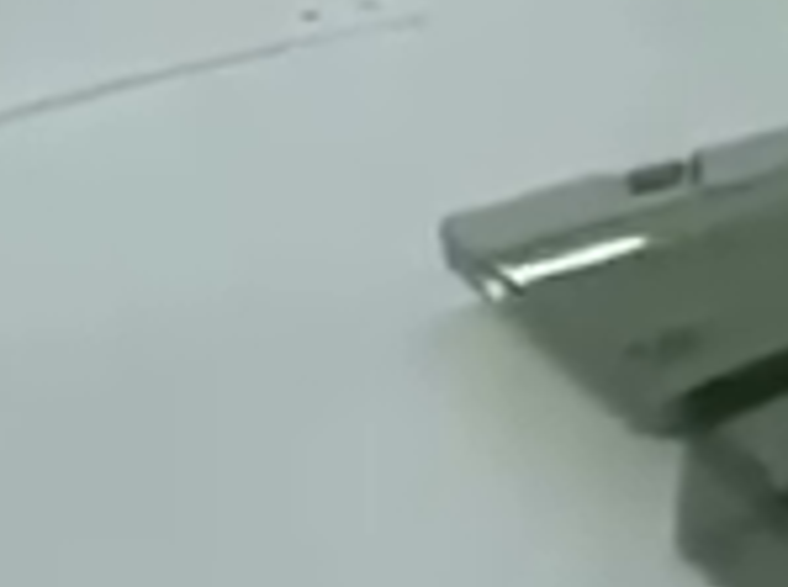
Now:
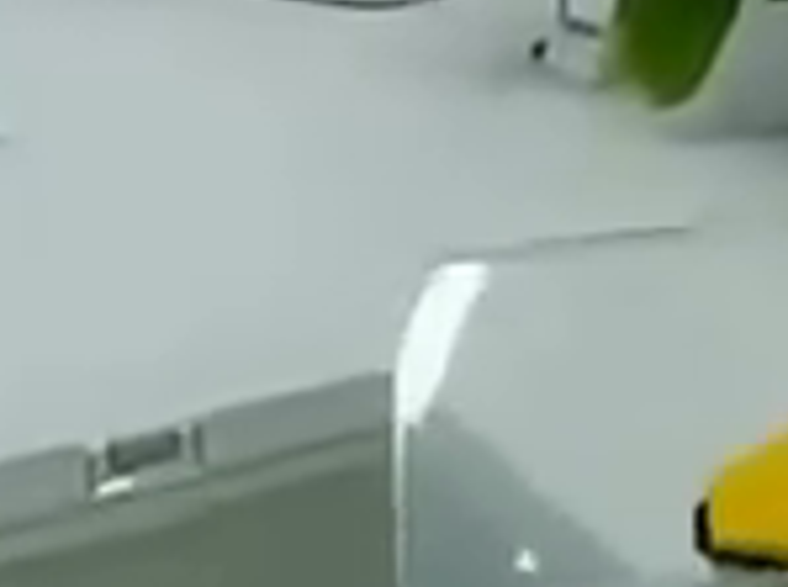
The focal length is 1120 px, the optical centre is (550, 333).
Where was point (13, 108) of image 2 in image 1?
out of view
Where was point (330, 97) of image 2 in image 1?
out of view
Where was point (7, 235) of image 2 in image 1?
[453, 80]
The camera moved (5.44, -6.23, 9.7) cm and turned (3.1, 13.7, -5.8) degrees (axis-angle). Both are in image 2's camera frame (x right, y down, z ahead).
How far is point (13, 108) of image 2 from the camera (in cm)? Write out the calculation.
In image 1: out of view, so can't triangulate
Depth: about 48.6 cm
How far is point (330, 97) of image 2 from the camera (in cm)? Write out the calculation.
In image 1: out of view, so can't triangulate
Depth: about 57.5 cm
